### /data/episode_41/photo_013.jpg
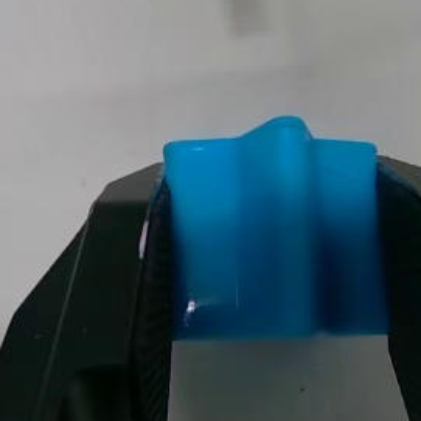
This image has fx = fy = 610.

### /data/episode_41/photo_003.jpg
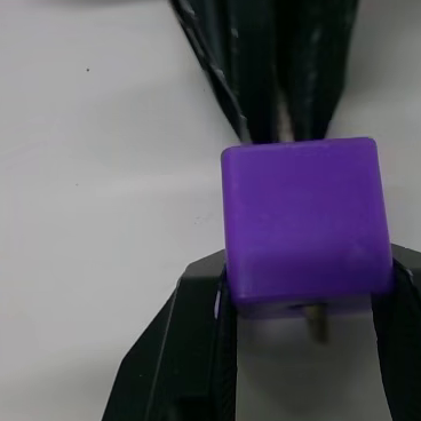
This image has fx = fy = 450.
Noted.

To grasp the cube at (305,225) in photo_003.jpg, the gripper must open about 2.8 centimeters.
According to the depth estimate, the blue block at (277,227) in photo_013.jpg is 8.3 centimeters from the camera.
